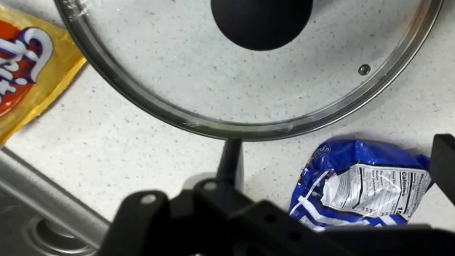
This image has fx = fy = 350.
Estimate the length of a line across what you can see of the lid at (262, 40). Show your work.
Real span ≈ 26.8 cm
Edges: (75, 40), (423, 40)
Span in the image = 423 − 75 = 348 px
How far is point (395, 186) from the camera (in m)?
0.314
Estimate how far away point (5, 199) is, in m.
0.523
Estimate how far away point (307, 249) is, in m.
0.078
